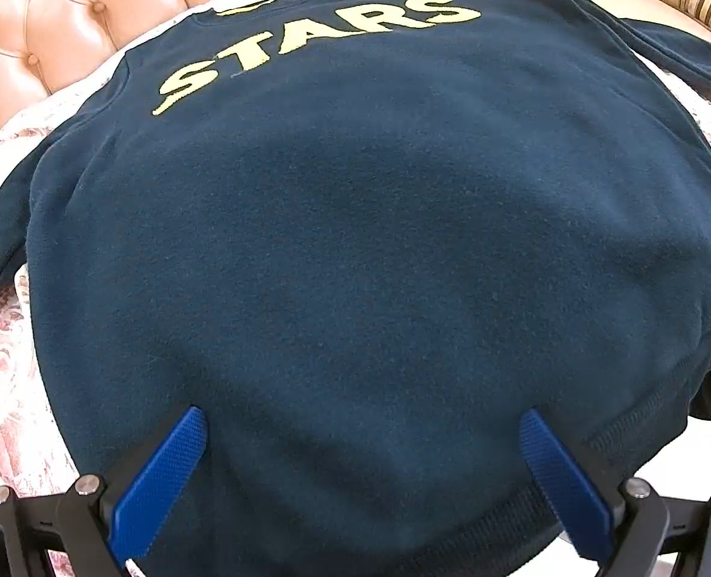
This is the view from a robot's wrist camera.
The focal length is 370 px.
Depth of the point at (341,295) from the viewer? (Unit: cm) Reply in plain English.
About 11.7cm.
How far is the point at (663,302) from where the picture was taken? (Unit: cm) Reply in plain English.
It's about 10.8cm away.
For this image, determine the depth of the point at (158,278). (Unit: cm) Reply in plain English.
Roughly 13.0cm.
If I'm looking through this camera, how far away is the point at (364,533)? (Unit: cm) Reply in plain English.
Roughly 9.1cm.
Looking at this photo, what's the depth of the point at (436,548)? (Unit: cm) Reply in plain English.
I'd say 8.8cm.
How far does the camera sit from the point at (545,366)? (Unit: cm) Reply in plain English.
Its depth is about 10.2cm.
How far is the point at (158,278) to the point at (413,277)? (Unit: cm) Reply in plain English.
Best guess: 9.5cm.
